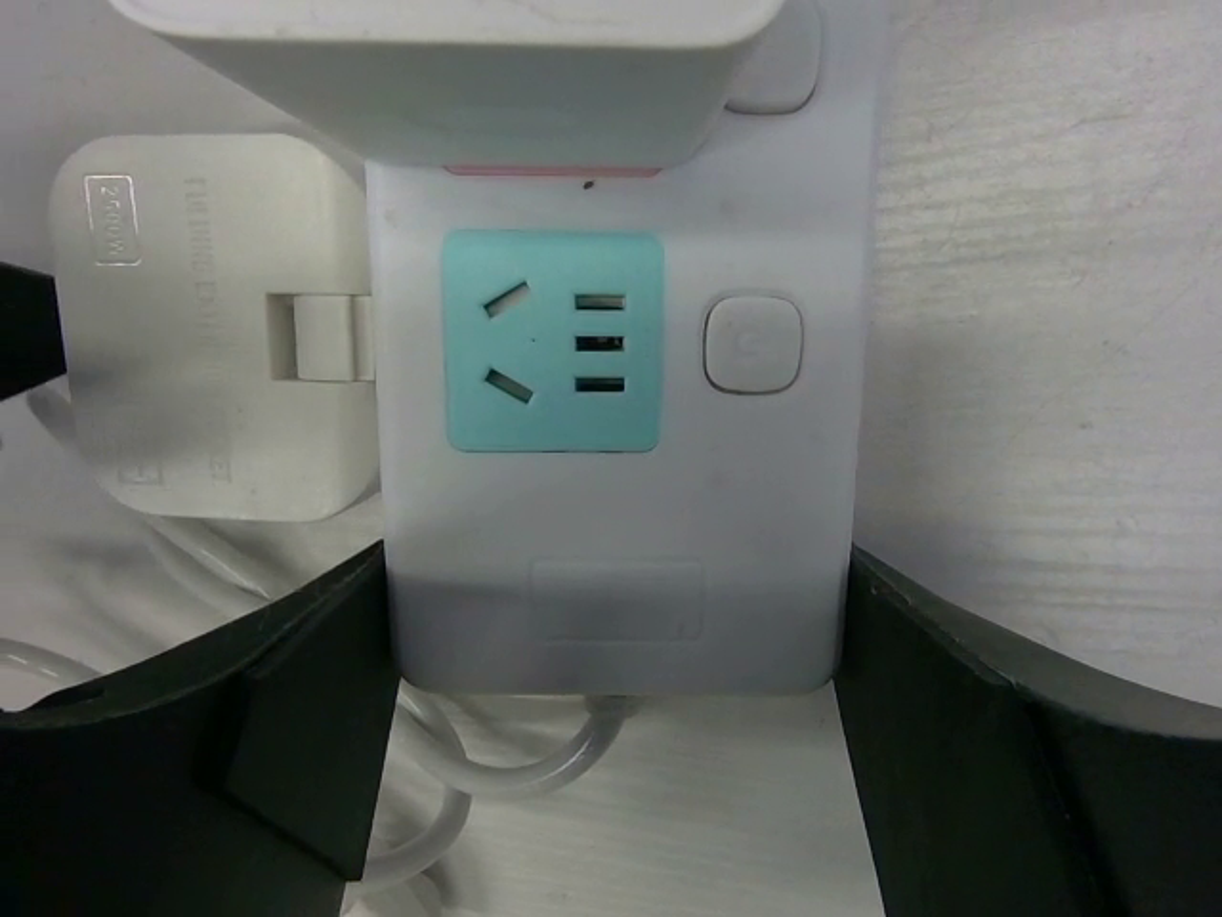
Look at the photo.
- If the photo were flipped vertically, which side would the white plug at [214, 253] be on, left or right?
= left
- A puck slides from the white plug horizontally toward the left border of the image. Will it go over the image's central vertical line?
= no
